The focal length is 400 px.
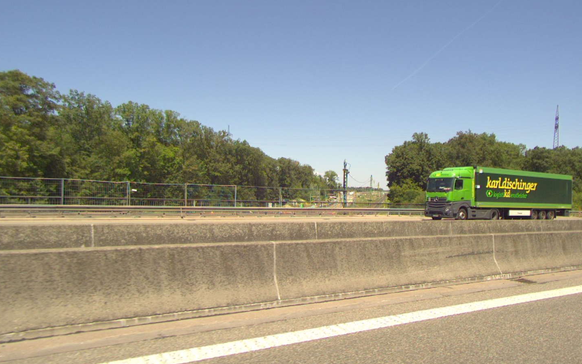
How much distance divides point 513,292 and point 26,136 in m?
66.1

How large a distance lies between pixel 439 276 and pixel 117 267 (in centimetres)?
532

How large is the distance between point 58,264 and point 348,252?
4.02m

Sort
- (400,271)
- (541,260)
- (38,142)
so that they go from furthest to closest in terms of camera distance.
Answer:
(38,142) → (541,260) → (400,271)

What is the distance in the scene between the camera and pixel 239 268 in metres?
5.32

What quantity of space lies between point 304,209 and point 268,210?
8.92 ft

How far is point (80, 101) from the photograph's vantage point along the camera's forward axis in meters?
77.5

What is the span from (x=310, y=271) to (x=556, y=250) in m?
6.88

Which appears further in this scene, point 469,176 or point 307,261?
point 469,176

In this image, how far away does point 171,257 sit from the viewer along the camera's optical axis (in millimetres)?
4872

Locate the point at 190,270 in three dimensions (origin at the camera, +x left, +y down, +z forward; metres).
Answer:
(1.27, 1.08, 4.99)

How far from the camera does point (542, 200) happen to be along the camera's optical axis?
34.4 metres

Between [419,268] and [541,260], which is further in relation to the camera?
[541,260]

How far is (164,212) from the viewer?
25.5m

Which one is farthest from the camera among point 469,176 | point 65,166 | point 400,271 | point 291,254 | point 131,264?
point 65,166

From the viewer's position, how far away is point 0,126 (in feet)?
176

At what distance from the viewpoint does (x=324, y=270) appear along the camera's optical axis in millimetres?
5994

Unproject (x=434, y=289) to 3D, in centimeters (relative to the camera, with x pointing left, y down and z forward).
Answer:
(-233, 168, 650)

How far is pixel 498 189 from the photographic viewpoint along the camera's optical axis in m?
31.5

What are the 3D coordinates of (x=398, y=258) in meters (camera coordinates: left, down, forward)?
(-1.83, 1.26, 6.83)

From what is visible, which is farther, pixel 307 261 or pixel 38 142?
pixel 38 142

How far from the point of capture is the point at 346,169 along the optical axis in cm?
4333

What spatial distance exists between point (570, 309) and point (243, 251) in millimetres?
4520
